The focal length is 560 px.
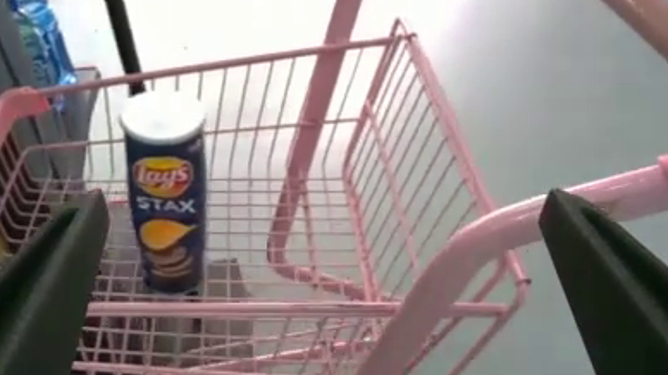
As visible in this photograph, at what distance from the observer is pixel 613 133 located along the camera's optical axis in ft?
6.005

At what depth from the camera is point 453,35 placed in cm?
224.9

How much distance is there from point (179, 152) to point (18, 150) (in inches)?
10.94

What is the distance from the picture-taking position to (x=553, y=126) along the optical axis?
1.845m

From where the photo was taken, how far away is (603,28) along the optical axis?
228.4cm

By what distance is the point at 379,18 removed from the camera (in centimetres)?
236.4

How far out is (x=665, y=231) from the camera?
149.2 centimetres

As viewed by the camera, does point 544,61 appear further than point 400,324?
Yes

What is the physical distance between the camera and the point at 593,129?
6.044 ft

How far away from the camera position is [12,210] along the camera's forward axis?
59.3 cm

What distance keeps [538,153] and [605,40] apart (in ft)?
2.444

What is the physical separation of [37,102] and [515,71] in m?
1.784

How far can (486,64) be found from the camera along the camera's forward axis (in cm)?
210.5

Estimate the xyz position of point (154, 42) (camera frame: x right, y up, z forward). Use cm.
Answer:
(-70.9, 57.1, 219.7)

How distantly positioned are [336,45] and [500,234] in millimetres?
374

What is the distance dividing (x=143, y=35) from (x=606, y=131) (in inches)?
66.52

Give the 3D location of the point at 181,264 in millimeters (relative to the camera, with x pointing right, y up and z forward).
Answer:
(-146, -73, 525)

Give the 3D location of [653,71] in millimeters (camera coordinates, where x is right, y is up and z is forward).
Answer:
(1078, 391, 2064)

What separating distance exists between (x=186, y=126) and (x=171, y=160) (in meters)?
0.030
